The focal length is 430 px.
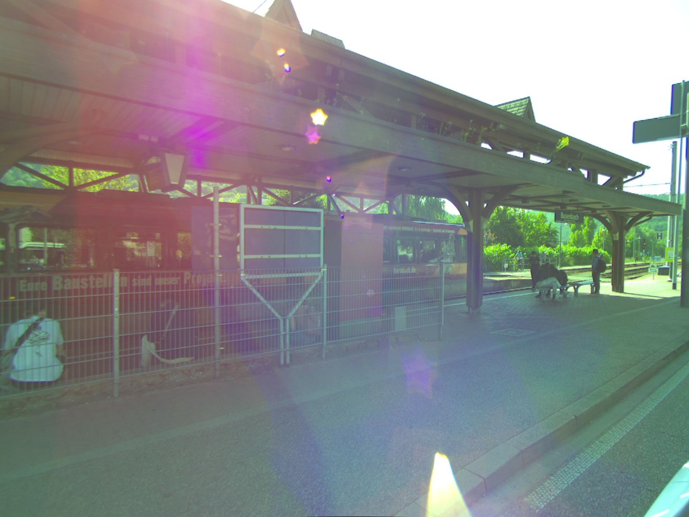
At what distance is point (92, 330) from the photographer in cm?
1030

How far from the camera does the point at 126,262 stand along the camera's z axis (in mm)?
13005

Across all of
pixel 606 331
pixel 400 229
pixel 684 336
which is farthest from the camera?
pixel 400 229

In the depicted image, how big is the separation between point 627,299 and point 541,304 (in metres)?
4.05

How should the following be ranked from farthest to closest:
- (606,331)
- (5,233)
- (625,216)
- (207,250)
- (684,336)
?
(625,216)
(5,233)
(606,331)
(684,336)
(207,250)

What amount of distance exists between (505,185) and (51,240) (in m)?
12.0

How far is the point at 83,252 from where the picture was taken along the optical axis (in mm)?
14263

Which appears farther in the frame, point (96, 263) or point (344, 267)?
point (96, 263)

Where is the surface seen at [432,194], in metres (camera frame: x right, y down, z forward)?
(2.47, -1.73, 11.83)

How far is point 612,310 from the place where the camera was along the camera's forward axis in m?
10.8

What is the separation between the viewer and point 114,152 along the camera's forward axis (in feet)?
23.1

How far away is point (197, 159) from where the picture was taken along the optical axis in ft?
25.6

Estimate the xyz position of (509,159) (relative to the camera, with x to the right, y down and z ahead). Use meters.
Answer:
(3.24, -1.87, 8.30)

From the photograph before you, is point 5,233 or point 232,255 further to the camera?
point 5,233

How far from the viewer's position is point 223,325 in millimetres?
11334

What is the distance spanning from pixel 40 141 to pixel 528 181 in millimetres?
9072

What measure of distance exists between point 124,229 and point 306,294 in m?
9.47

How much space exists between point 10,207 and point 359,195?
17555 millimetres

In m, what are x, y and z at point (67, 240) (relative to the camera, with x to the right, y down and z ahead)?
(-7.64, -0.48, 11.99)

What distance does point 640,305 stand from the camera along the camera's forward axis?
12.1 meters

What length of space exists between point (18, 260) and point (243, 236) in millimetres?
9569

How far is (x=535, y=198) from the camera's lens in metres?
13.3

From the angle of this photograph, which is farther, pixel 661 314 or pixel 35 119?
pixel 661 314
